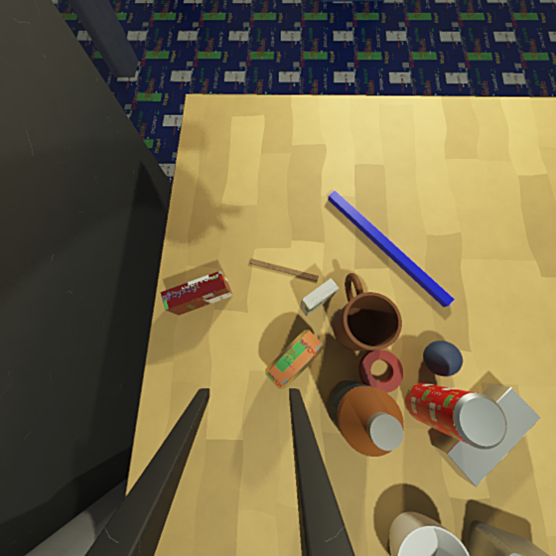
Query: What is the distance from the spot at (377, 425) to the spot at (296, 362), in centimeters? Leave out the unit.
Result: 12
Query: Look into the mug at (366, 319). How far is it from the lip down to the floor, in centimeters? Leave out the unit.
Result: 9
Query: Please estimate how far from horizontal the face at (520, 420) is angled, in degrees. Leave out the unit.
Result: 0
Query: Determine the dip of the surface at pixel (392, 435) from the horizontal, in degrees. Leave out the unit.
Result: 0
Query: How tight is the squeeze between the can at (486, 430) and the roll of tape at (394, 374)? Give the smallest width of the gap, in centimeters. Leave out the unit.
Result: 2
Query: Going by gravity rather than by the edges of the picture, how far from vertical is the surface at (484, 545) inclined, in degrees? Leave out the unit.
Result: 0
